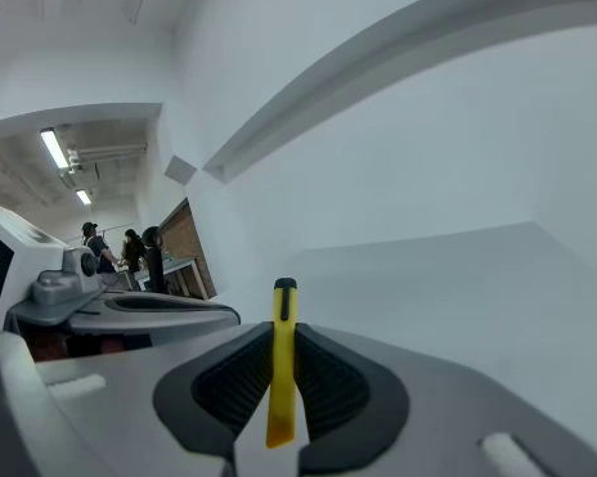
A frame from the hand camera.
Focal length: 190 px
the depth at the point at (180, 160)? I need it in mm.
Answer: 1146
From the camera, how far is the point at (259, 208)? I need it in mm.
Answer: 1166
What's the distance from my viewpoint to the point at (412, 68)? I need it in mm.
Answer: 458
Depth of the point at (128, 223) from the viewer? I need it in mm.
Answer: 4389
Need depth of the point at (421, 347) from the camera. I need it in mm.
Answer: 234
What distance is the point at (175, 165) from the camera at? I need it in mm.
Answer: 1208
